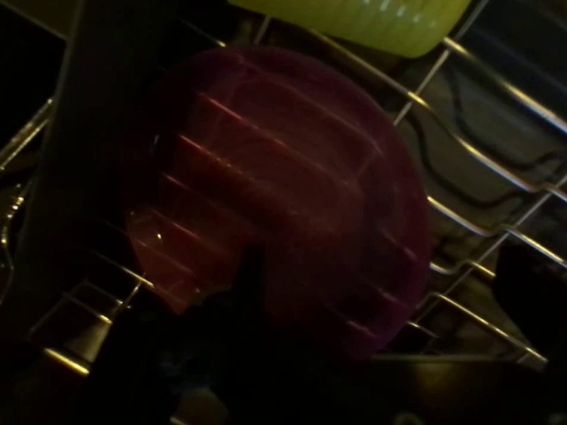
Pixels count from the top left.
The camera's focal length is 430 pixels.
The depth at the yellow-green dish at (383, 23) is 16.6 cm.
Seen from the camera, the purple plate at (294, 177) lies at a depth of 25.9 cm.
The straight-line distance between the purple plate at (294, 177) and the yellow-green dish at (383, 23) is 11.1 cm.
The point at (195, 165) lies at a distance from the point at (83, 107) of about 10.3 cm.
The range offset of the point at (195, 165) beyond the point at (417, 68) is 4.5 cm.
The estimated depth of the point at (83, 107) from the camera is 17.2 cm.
Going straight from the point at (18, 162) to the point at (417, 68) covers 20.2 cm.
